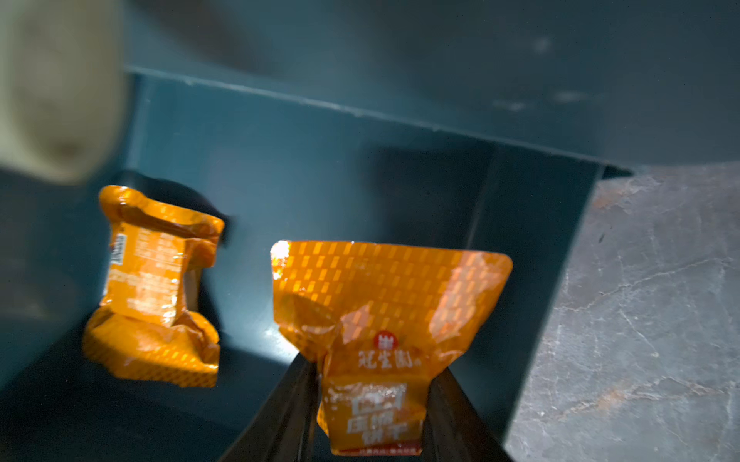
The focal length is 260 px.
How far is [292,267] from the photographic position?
7.3 cm

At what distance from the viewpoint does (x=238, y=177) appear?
0.134m

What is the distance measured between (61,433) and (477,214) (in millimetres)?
217

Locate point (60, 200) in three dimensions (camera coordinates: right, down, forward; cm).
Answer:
(-12.4, -0.9, 10.6)

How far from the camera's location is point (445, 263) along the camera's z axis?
0.071 m

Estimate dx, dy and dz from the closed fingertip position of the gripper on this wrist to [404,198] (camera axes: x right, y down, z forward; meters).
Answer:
(0.020, -0.062, 0.038)

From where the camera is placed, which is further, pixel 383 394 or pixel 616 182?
pixel 616 182

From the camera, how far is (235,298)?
138 millimetres

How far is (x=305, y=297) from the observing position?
7.3 cm

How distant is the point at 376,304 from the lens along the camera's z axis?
7.2cm

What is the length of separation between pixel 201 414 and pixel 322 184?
0.135 meters

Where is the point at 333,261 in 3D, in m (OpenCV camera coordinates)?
(-0.009, 0.010, 0.073)

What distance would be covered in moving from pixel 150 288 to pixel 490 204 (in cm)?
16.7

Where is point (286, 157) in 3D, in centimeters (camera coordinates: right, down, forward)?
(-4.0, -3.2, 13.3)

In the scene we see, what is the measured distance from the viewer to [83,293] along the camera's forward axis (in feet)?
0.406

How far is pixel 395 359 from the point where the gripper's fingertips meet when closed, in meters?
0.028

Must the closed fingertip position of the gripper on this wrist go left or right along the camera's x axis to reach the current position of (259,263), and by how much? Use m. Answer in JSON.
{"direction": "left", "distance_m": 0.055}

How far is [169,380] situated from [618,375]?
0.761 feet

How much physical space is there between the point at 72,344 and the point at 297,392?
0.458 ft

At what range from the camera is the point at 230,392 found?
14.0cm

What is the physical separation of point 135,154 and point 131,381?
0.113m

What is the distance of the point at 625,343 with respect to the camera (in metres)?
0.138

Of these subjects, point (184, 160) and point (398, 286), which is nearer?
point (398, 286)

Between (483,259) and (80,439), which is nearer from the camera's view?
(483,259)

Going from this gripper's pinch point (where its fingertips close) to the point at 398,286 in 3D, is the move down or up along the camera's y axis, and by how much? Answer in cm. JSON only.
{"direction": "up", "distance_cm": 3.4}
